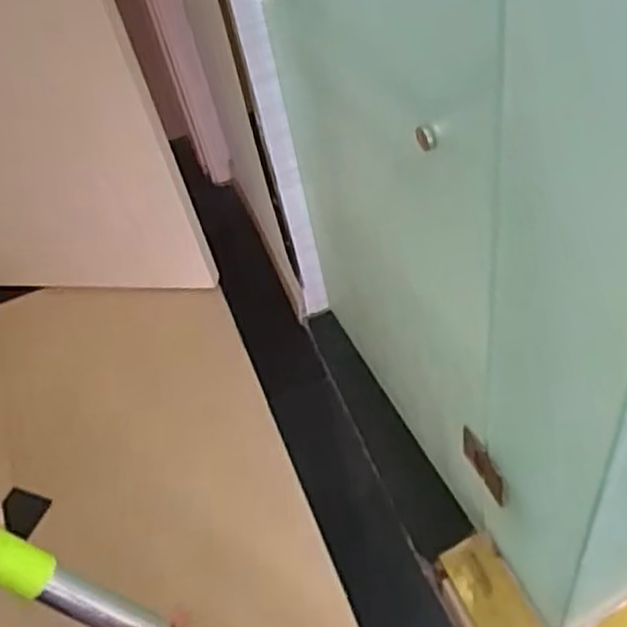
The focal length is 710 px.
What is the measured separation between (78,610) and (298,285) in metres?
1.19

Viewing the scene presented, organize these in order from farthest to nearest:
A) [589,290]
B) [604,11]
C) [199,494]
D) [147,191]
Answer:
[147,191], [199,494], [589,290], [604,11]

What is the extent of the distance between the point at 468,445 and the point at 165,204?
3.382 ft

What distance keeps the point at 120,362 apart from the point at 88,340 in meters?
0.12

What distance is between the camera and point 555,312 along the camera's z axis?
2.765 feet

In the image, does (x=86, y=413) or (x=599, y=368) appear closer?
(x=599, y=368)

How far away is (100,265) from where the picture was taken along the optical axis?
1.97m

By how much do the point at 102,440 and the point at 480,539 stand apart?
87.1 centimetres

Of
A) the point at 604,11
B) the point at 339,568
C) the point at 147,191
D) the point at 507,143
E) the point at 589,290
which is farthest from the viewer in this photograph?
the point at 147,191

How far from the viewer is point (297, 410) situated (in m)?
1.66

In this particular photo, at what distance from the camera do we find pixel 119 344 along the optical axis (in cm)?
182.1

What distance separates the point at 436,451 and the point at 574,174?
2.947 feet

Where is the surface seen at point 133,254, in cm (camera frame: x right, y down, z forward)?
(-45.4, -16.5, 193.9)

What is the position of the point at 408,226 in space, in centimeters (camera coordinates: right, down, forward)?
(21.2, -19.0, 150.8)

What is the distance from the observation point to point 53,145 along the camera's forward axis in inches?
67.01

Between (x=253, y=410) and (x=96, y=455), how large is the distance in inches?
13.54

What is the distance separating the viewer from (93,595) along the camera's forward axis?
1.812 ft

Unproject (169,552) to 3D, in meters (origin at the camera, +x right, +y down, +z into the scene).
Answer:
(-0.272, 0.468, 1.560)

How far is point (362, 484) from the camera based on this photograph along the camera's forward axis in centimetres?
153.3

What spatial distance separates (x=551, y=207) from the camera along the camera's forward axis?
2.455 feet

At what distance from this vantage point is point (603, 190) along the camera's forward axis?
0.71 metres

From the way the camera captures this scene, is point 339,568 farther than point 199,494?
No

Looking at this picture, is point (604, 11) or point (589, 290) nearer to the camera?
point (604, 11)
